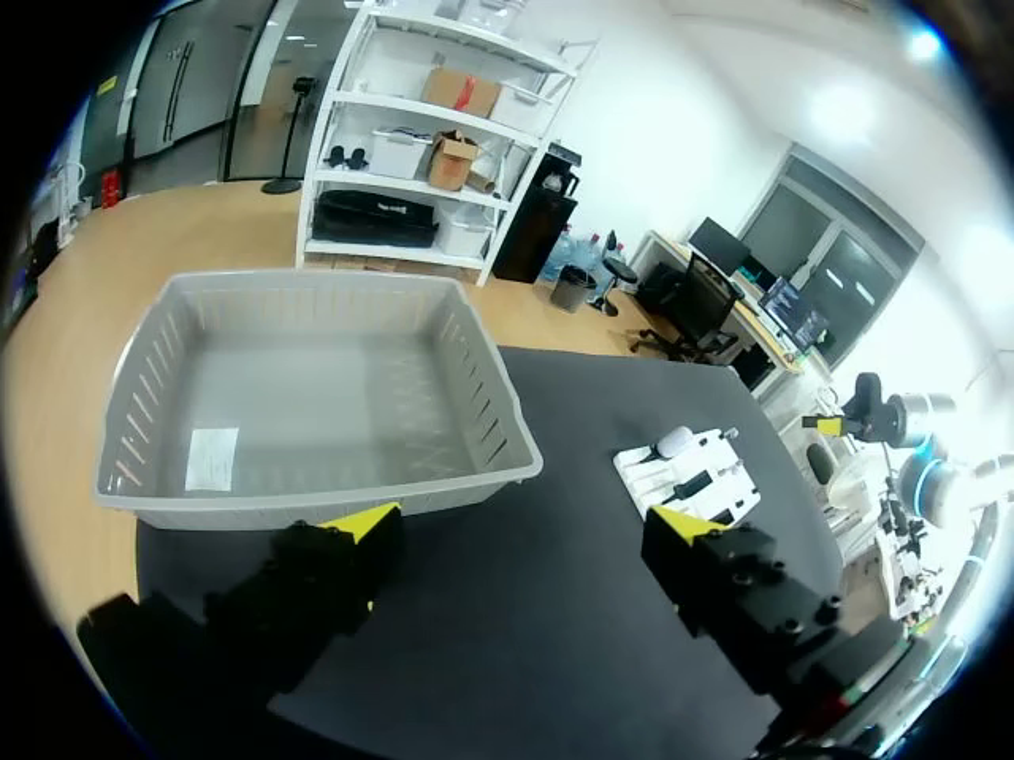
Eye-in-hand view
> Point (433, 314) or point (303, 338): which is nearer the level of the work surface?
point (303, 338)
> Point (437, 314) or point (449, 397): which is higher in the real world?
point (437, 314)
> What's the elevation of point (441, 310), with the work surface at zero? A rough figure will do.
about 4 cm
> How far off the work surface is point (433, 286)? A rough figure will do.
about 7 cm
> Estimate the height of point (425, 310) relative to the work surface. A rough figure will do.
about 4 cm
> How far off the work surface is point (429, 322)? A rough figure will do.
about 2 cm
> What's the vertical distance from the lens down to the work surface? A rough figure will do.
about 25 cm
